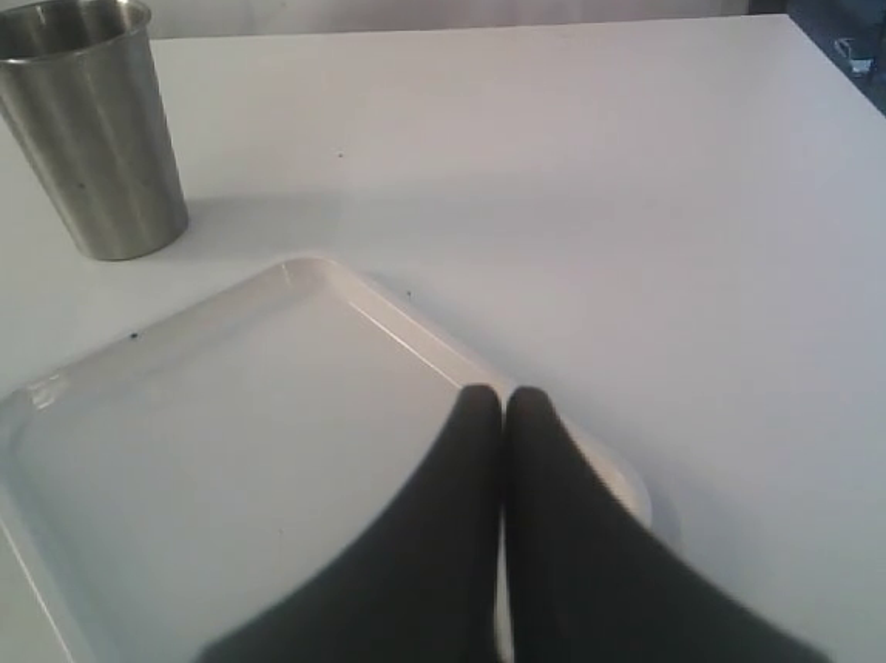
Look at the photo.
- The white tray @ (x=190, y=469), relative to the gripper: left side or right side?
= left
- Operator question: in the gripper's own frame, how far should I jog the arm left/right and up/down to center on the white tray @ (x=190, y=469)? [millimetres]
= 122 to the left, 115 down
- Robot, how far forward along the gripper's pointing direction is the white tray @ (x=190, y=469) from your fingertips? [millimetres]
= 162
